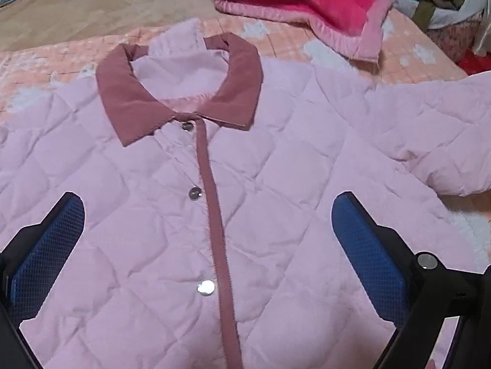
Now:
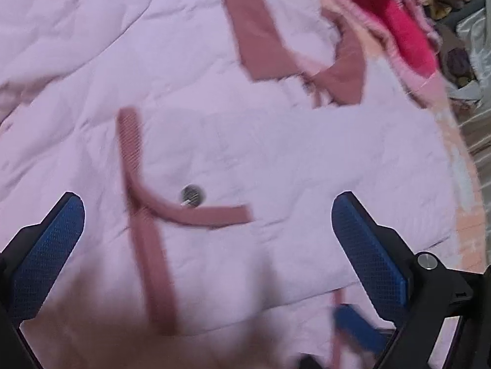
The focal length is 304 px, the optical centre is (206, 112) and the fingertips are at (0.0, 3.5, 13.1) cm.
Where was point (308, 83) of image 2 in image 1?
[187, 122]
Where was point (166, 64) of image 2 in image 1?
[59, 162]
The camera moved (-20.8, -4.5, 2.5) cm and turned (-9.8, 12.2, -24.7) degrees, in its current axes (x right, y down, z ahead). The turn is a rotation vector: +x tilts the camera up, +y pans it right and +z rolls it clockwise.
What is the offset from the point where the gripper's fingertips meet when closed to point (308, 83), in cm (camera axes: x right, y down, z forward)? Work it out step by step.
Same point in image 1: (187, 122)
Lens distortion: small
Without the rotation = (187, 122) rotated by (9.8, -12.2, 24.7) degrees = (130, 47)
Shift in x = 130 - 308 = -178 px
Pixels from centre = 130 - 206 = -76 px
Depth = (focal length * move right - pixels from centre * move ahead) / shift = (304 * (-20.8) - (-76) * 2.5) / (-178) = (-6323.2 - (-190)) / (-178) = -6133.2 / (-178) = 34.5 cm
Right of the camera: about 12.1 cm
Down from the camera: about -3.4 cm
From the fingertips = (right, down, depth) - fingertips = (12.1, -3.4, 34.5) - (0.0, 3.5, 13.1) = (12.1, -6.9, 21.4) cm
Would the fingertips close on that exact spot? no
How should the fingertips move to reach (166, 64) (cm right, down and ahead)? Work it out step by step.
Same point in image 1: (59, 162)
Lens distortion: too large to triangulate
Estimated depth: about 26.5 cm
Right of the camera: about -3.6 cm
Down from the camera: about -4.3 cm
From the fingertips = (right, down, depth) - fingertips = (-3.6, -4.3, 26.5) - (0.0, 3.5, 13.1) = (-3.6, -7.8, 13.4) cm
Would the fingertips close on that exact spot? no
